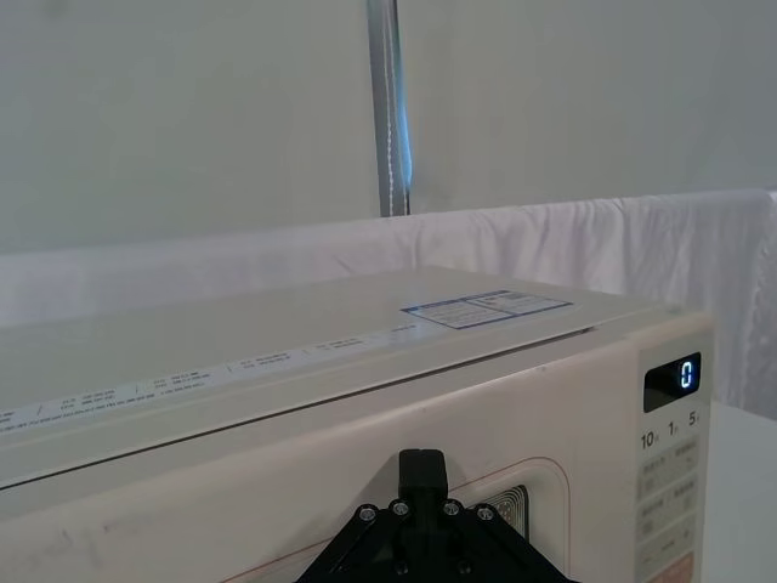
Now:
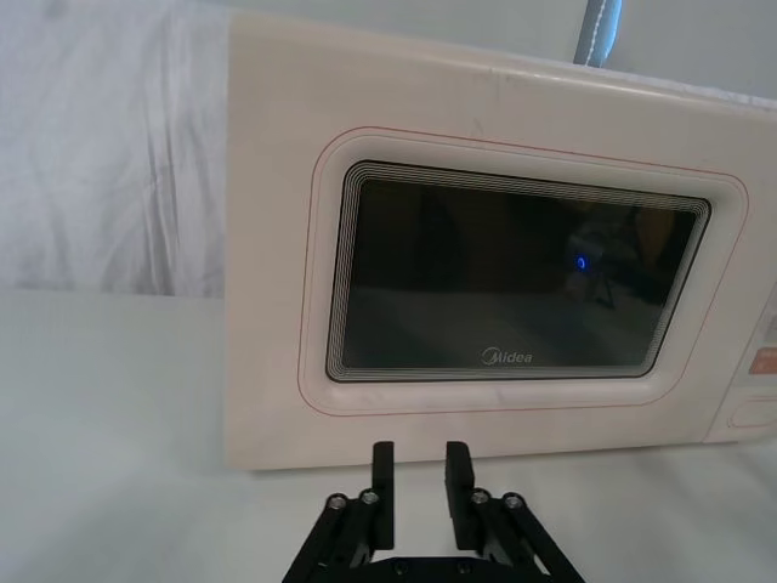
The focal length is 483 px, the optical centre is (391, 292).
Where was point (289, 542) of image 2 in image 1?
out of view
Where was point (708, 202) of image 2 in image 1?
[522, 486]
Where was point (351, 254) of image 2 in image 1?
out of view
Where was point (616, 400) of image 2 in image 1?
out of view
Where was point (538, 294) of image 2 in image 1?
out of view
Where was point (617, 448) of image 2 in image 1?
out of view
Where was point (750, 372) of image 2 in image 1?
out of view
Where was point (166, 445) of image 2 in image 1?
out of view
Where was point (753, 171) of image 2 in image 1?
[555, 437]
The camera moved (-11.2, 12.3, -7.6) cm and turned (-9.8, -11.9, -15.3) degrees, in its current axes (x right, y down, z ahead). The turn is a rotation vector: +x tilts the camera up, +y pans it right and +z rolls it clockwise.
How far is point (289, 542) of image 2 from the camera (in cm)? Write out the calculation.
In image 1: out of view, so can't triangulate
Depth by eye ≈ 26.7 cm
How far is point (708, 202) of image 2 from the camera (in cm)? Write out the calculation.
In image 1: (522, 486)
Lens distortion: small
Without the rotation = (522, 486) rotated by (9.8, 11.9, 15.3) degrees = (577, 446)
Shift in y = 446 − 202 = 244 px
Pixels from centre = 446 − 292 = 154 px
Depth = (focal length × move down − pixels from centre × move ahead) / shift = (483 × 12.3 − 154 × (-7.6)) / 244 = (5940.9 − (-1170.4)) / 244 = 7111.3 / 244 = 29.1 cm
